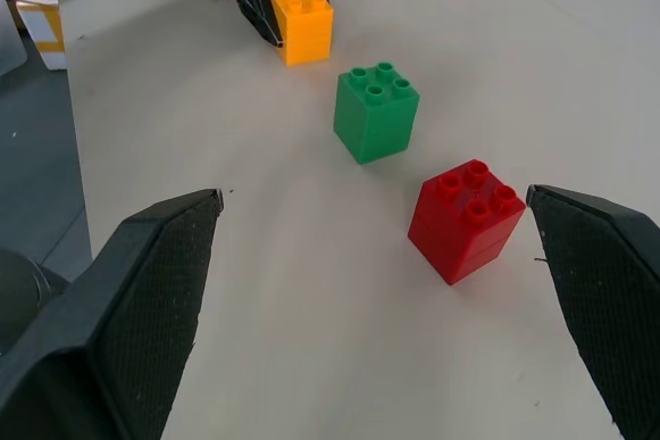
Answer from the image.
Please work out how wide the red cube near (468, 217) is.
4.8 centimeters
